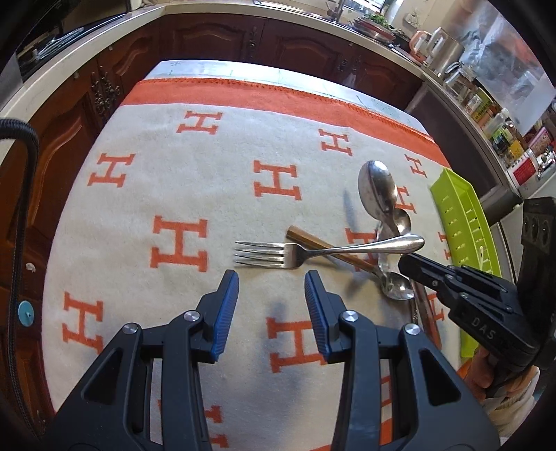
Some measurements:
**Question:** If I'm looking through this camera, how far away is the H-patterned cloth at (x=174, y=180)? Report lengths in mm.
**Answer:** 183 millimetres.

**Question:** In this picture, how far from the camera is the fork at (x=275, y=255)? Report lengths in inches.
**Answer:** 6.8 inches.

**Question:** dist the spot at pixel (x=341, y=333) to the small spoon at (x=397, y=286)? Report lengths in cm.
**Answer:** 14.4 centimetres.

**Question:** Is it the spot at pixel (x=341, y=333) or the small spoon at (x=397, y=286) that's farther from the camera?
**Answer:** The small spoon at (x=397, y=286).

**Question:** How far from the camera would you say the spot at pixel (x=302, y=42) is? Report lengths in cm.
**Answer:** 58.3 centimetres.

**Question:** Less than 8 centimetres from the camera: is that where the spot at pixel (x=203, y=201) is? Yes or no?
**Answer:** No.

